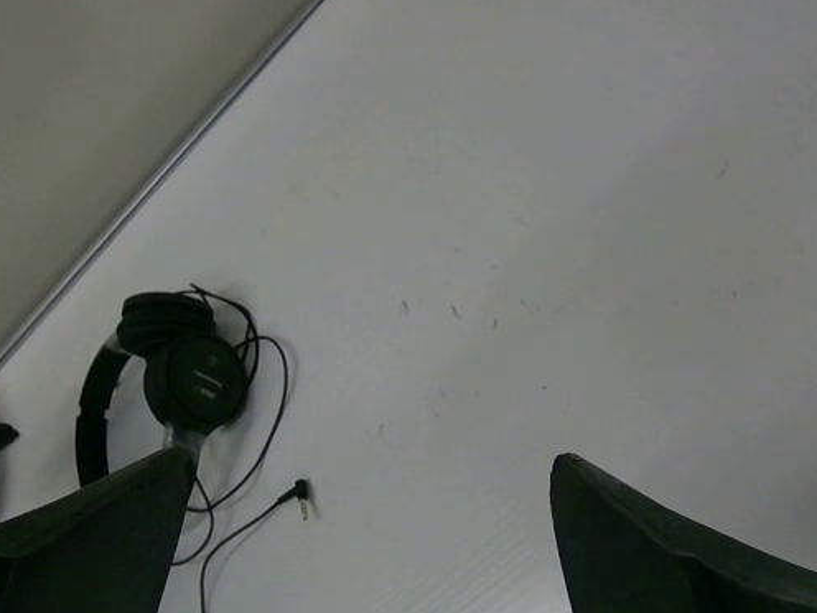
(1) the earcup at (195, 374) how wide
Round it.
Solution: Best guess: 7 centimetres.
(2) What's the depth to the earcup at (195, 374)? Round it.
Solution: It's about 43 centimetres away.
